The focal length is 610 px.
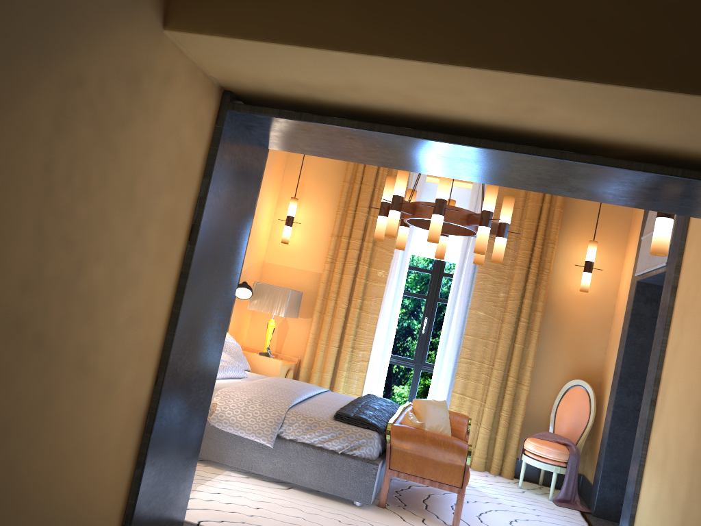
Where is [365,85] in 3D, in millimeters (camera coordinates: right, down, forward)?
(57, -734, 2340)

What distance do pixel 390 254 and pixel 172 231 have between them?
14.1 ft

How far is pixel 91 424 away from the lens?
2.27m

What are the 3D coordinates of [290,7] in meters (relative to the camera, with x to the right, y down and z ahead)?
(-0.21, -0.95, 2.14)

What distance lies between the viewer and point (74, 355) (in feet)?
6.88

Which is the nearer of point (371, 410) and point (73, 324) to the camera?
point (73, 324)

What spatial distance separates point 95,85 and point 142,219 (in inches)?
22.0

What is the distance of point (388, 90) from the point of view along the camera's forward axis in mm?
2344

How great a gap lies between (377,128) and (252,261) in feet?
14.4

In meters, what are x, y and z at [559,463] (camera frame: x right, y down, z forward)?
(1.95, 1.75, 5.65)

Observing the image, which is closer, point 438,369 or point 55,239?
point 55,239

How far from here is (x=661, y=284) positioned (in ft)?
17.9

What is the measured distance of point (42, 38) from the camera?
5.51ft

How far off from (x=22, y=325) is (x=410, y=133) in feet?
5.36

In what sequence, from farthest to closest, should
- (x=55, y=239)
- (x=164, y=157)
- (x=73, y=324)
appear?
(x=164, y=157), (x=73, y=324), (x=55, y=239)

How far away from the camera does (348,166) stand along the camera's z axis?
684cm

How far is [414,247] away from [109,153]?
5.21m

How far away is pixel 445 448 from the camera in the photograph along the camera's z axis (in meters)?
4.25

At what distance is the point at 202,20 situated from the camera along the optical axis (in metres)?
2.20

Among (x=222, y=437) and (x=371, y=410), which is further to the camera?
(x=371, y=410)

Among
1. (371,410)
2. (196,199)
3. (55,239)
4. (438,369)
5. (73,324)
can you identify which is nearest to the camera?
(55,239)

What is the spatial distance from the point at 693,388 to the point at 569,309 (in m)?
2.65

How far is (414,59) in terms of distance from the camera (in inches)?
80.0
